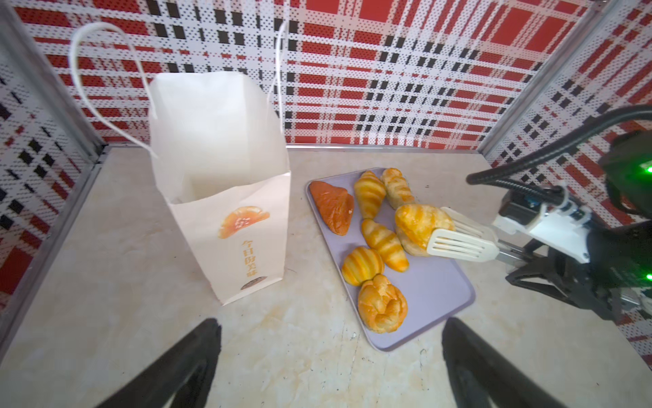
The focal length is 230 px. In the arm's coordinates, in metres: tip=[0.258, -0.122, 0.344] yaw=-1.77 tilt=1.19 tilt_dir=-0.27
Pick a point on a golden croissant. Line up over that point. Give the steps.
Golden croissant: at (381, 238)
Going straight down, the gripper lands at: (290, 393)
Gap right in the image ≈ 0.166 m
Gap up in the image ≈ 0.243 m
Image right, in the arm's axes = (cos(yaw), sin(yaw)) = (cos(-1.77), sin(-1.77)) = (-0.198, -0.980)
Image up, in the arm's axes = (-sin(yaw), cos(yaw)) = (0.980, -0.198)
Move = gap right · image right + gap up · image up = 0.166 · (-0.198, -0.980) + 0.243 · (0.980, -0.198) = (0.205, -0.211) m
New position = tip + move = (0.258, -0.122) + (0.205, -0.211) = (0.463, -0.333) m
Length of the move = √(0.205² + (-0.211)²) = 0.294 m
Already lined up (within 0.02 m)? 0.294 ≥ 0.02, so no
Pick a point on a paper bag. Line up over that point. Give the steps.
Paper bag: at (229, 128)
Going straight down, the gripper lands at: (290, 393)
Gap right in the image ≈ -0.147 m
Gap up in the image ≈ 0.322 m
Image right, in the arm's axes = (cos(yaw), sin(yaw)) = (cos(-1.77), sin(-1.77)) = (-0.198, -0.980)
Image up, in the arm's axes = (-sin(yaw), cos(yaw)) = (0.980, -0.198)
Move = gap right · image right + gap up · image up = -0.147 · (-0.198, -0.980) + 0.322 · (0.980, -0.198) = (0.345, 0.080) m
New position = tip + move = (0.258, -0.122) + (0.345, 0.080) = (0.603, -0.042) m
Length of the move = √(0.345² + 0.080²) = 0.354 m
Already lined up (within 0.02 m)? 0.354 ≥ 0.02, so no
